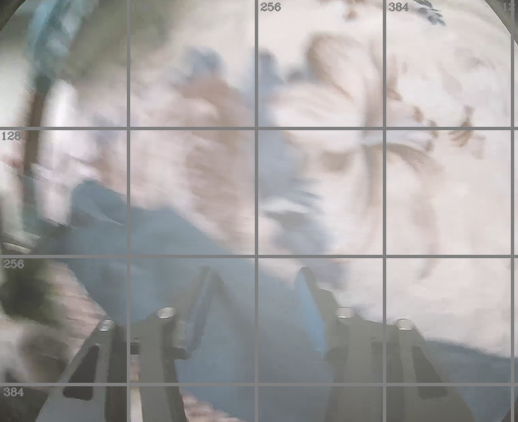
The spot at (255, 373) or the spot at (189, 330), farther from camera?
The spot at (255, 373)

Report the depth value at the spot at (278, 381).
Approximately 10.2 cm

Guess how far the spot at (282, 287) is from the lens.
Approximately 12.5 cm

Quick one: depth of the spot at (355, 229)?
Approximately 10.1 cm

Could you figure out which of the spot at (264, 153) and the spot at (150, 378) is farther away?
The spot at (264, 153)

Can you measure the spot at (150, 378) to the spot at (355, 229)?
Approximately 10.9 cm

